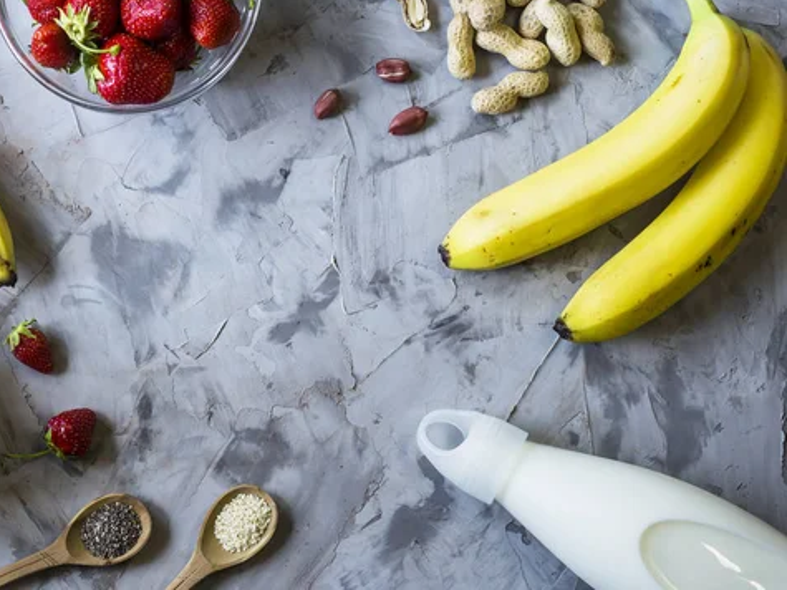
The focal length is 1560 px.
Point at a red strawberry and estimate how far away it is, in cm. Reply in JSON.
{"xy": [67, 435], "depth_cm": 75.2}
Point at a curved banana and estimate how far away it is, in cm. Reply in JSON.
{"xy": [615, 151], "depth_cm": 73.5}
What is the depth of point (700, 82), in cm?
72.4
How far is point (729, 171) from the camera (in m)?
0.740
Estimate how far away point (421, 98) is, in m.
0.779
